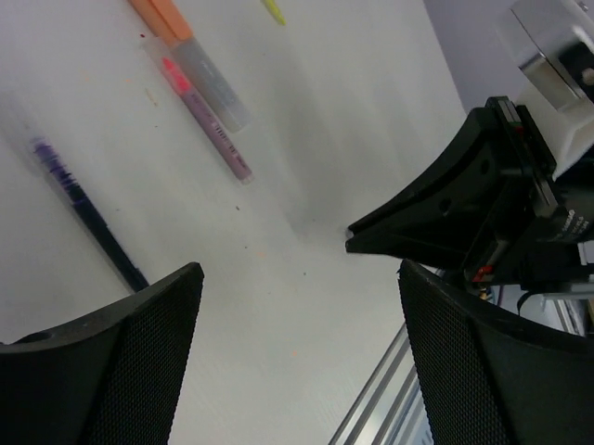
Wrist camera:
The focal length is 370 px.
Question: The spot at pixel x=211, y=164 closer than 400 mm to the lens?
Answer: Yes.

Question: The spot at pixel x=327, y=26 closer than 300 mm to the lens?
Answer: No.

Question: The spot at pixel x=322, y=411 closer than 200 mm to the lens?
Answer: No.

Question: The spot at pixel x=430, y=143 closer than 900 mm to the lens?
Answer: Yes.

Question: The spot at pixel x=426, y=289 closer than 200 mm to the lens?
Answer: Yes.

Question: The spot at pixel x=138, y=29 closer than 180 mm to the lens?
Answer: No.

